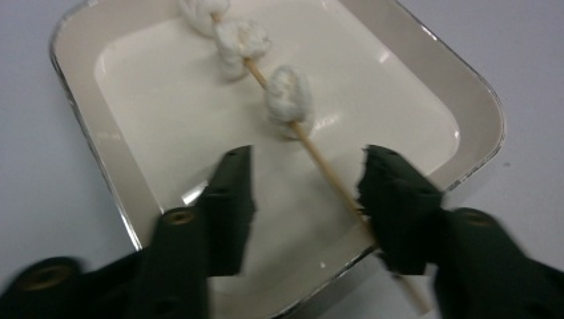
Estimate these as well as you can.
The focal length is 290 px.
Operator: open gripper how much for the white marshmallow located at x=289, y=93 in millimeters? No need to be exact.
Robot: ~17 millimetres
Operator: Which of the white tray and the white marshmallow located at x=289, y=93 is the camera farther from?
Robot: The white tray
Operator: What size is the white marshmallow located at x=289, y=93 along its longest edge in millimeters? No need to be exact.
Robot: ~29 millimetres
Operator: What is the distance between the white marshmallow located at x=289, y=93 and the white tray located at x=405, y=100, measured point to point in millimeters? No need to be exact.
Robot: ~64 millimetres
